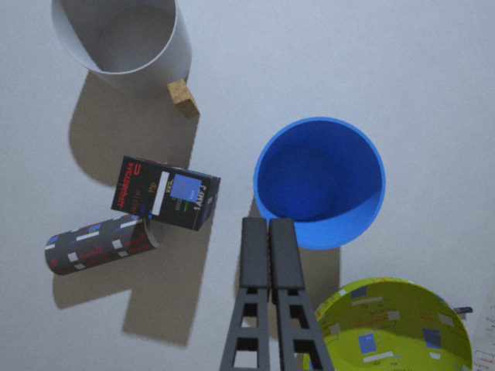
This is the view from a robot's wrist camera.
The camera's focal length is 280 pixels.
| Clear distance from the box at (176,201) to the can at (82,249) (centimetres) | 1.0 |
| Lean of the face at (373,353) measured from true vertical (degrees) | 90 |
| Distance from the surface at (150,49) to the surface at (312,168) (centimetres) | 27.4 |
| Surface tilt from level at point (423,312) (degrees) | 39 |
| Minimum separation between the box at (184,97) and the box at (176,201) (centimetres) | 6.7 |
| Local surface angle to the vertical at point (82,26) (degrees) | 1 |
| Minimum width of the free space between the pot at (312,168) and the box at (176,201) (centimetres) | 4.0 |
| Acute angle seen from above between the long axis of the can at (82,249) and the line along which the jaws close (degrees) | 18 |
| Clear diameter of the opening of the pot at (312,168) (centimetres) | 12.8 |
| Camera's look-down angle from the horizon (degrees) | 88 |
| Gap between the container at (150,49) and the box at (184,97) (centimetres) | 1.9 |
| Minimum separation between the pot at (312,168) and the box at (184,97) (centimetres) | 9.9 |
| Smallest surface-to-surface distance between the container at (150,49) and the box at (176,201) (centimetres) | 8.8 |
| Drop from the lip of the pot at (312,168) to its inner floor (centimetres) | 9.9 |
